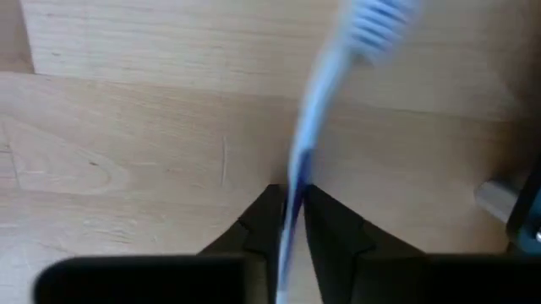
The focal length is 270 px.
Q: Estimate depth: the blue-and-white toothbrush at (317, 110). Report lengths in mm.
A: approx. 92 mm
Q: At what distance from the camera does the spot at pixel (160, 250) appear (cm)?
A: approx. 11.3 cm
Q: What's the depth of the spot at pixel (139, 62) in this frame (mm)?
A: approx. 89 mm
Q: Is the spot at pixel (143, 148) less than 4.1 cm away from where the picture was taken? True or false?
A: false
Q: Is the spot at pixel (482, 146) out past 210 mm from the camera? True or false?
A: false
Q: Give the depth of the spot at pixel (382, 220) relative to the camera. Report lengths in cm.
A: approx. 10.7 cm
